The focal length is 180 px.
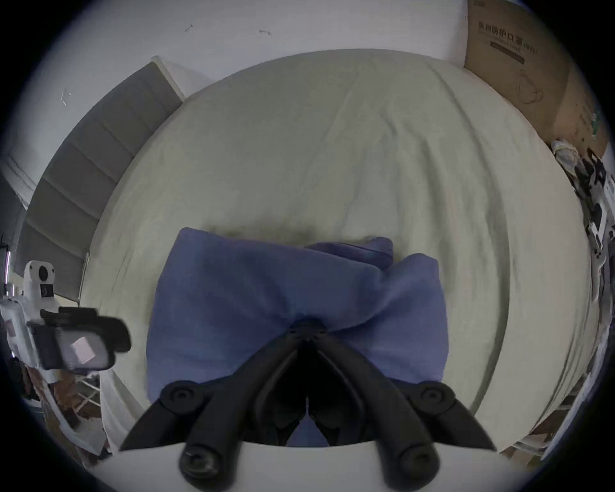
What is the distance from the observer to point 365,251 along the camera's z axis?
133 millimetres

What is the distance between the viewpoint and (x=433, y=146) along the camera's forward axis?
0.525ft

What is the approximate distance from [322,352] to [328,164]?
0.169 metres

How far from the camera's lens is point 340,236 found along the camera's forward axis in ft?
0.476

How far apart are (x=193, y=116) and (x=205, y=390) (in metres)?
0.620

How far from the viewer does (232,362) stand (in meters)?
0.119

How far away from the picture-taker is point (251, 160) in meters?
0.206

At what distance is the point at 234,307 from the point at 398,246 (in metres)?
0.136

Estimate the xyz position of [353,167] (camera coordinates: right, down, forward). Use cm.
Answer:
(4.6, -7.9, 16.8)

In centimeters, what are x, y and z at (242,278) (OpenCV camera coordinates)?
(-4.8, 2.4, 12.9)

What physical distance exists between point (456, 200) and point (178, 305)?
27.8 centimetres

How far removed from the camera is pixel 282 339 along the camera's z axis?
0.086m

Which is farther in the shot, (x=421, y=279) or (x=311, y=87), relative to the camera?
(x=311, y=87)

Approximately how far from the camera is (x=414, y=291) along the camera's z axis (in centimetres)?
10.4

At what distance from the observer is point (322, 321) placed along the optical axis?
0.365ft

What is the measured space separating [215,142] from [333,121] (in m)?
0.198

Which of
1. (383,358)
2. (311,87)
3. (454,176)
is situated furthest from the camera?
(311,87)

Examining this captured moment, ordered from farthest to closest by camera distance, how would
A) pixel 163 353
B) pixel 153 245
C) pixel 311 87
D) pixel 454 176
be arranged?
1. pixel 311 87
2. pixel 153 245
3. pixel 454 176
4. pixel 163 353

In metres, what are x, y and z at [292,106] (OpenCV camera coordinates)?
(-0.025, -0.233, 0.245)

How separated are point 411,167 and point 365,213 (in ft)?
0.254

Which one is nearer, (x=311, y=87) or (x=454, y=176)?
(x=454, y=176)

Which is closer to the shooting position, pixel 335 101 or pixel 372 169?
pixel 372 169

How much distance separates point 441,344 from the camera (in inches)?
3.57
